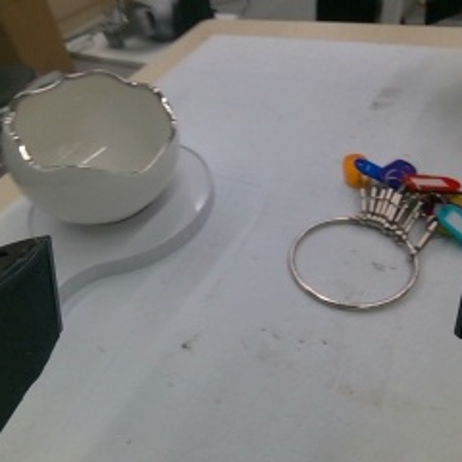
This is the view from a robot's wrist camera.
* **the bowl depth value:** 36.7cm
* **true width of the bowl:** 12.6cm
